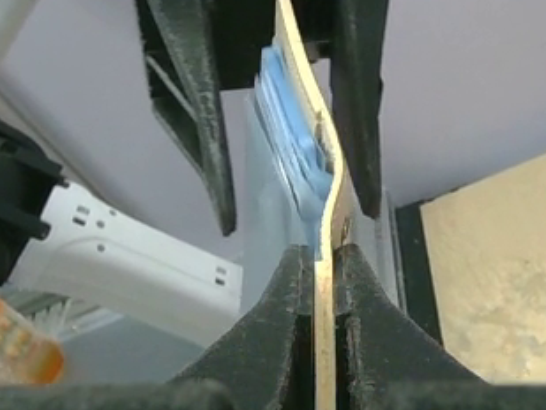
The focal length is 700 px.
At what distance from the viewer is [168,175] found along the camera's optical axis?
810 mm

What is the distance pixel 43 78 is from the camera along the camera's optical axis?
73.8 cm

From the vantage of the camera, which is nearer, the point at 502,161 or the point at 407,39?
the point at 407,39

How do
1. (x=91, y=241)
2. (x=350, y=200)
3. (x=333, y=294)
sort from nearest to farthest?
(x=333, y=294)
(x=350, y=200)
(x=91, y=241)

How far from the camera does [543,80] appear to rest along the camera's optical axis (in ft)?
2.275

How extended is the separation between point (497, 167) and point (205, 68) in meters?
0.612

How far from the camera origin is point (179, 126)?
263 millimetres

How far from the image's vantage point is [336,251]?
0.135 m

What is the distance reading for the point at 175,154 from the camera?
0.789 metres

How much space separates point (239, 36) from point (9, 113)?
21.96 inches

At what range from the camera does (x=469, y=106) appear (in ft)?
2.369

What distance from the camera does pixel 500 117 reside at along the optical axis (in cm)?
72.6

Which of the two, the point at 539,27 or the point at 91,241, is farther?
the point at 539,27

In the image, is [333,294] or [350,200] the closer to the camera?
[333,294]

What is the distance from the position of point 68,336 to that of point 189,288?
1.814 ft

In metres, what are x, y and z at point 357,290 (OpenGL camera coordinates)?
(0.014, -0.014, -0.112)

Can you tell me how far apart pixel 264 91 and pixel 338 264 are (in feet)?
0.218

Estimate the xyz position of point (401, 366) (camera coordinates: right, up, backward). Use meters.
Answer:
(0.015, -0.019, -0.082)

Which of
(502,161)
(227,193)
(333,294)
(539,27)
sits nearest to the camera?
(333,294)

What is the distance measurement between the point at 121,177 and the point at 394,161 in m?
0.315

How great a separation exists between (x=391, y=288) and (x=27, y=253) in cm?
38.0

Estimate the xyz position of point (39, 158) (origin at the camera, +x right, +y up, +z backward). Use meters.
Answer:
(-0.153, 0.031, -0.469)

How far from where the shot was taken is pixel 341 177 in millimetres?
147
